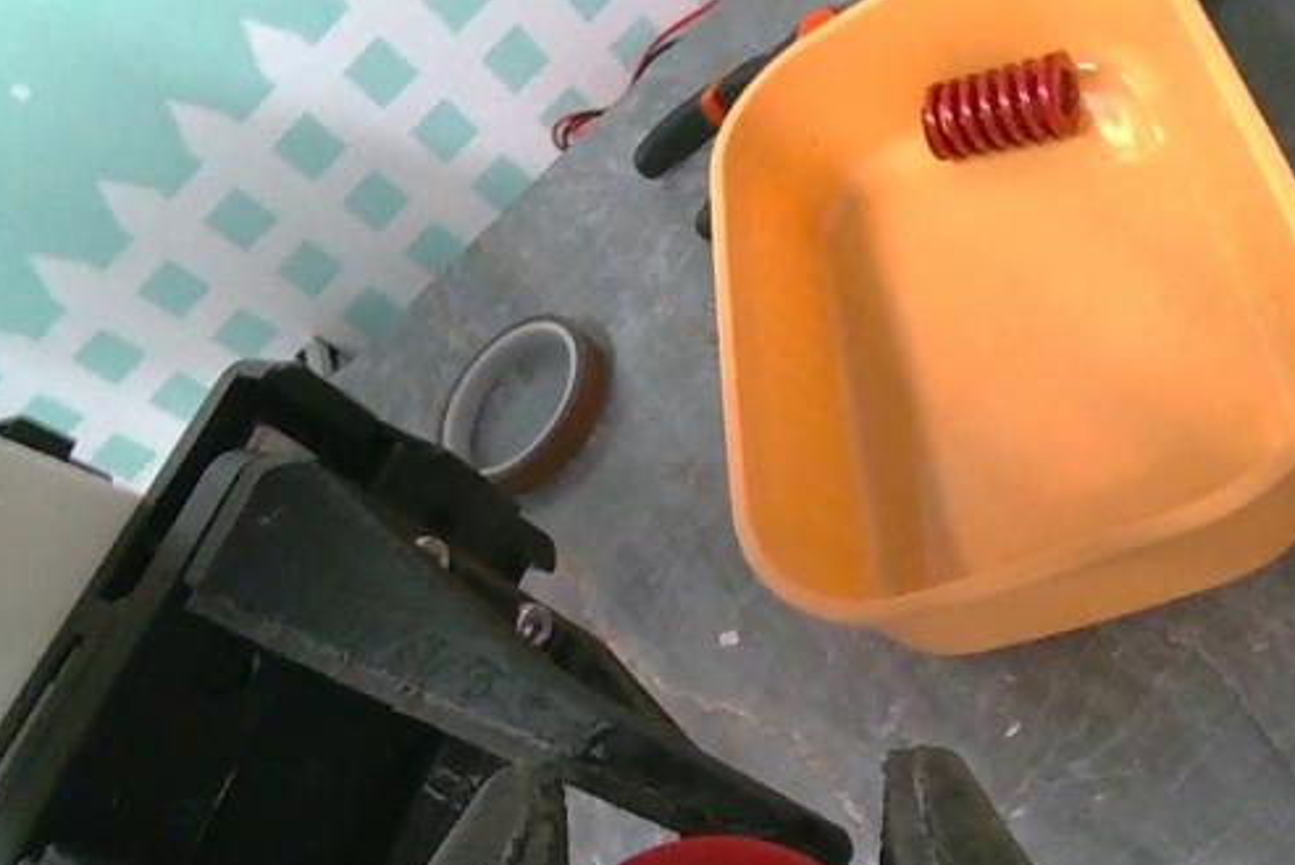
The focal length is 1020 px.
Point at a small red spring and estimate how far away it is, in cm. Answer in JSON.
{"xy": [1012, 106], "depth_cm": 35.8}
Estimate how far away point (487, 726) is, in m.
0.108
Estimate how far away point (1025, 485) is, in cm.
31.7
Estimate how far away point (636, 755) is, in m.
0.105
